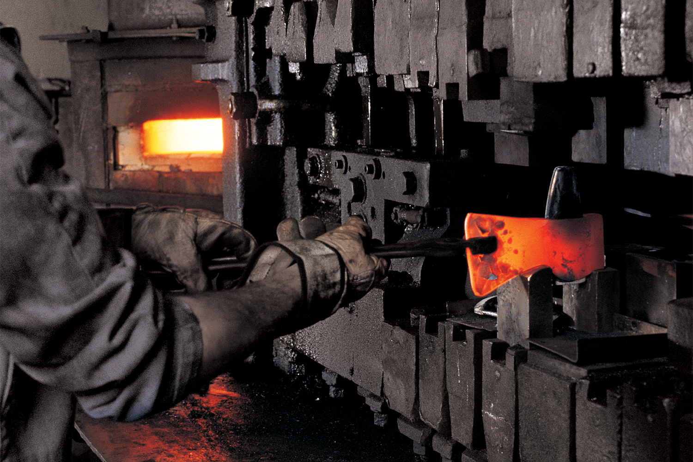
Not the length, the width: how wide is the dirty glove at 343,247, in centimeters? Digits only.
12.5

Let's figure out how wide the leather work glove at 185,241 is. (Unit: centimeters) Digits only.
12.5

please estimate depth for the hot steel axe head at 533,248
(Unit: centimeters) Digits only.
152.7

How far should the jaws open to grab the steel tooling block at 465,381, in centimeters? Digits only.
5.0

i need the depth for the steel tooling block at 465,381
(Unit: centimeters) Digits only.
160.0

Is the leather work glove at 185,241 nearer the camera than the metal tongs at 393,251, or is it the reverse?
metal tongs

